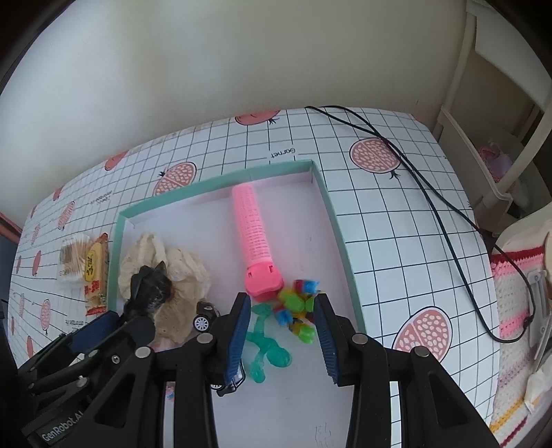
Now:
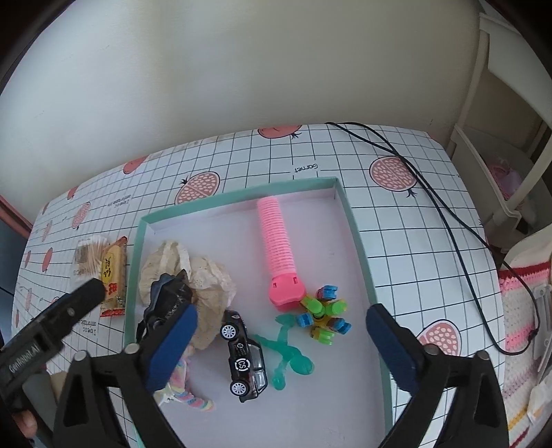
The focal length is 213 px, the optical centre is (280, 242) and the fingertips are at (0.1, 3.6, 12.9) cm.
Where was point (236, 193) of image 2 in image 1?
[211, 181]
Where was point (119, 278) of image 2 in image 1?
[101, 275]
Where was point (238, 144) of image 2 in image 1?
[215, 133]
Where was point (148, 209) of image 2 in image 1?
[128, 203]
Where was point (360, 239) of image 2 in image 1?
[337, 223]
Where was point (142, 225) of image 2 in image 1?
[121, 221]
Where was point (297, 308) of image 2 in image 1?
[273, 298]
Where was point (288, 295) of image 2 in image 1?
[264, 284]
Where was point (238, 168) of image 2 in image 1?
[215, 157]
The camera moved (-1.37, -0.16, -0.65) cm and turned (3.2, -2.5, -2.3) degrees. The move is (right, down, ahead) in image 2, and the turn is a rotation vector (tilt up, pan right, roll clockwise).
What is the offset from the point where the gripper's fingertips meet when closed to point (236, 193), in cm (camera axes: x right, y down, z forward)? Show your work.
Same point in image 1: (211, 181)
Lens distortion: too large to triangulate
Depth by eye ≈ 20.9 cm
Right of the camera ≈ -4.5 cm
Down from the camera ≈ -5.0 cm
Offset = (right, down, depth) − fingertips = (-4.5, -5.0, 20.9) − (0.1, 3.6, 12.9) = (-4.6, -8.6, 8.0) cm
Is that point where the fingertips would close? no
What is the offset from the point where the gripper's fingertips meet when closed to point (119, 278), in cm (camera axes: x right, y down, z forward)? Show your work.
Same point in image 1: (101, 275)
Lens distortion: too large to triangulate
Depth by eye ≈ 19.6 cm
Right of the camera ≈ -19.0 cm
Down from the camera ≈ 4.3 cm
Offset = (right, down, depth) − fingertips = (-19.0, 4.3, 19.6) − (0.1, 3.6, 12.9) = (-19.1, 0.7, 6.7) cm
Is that point where the fingertips would close? no
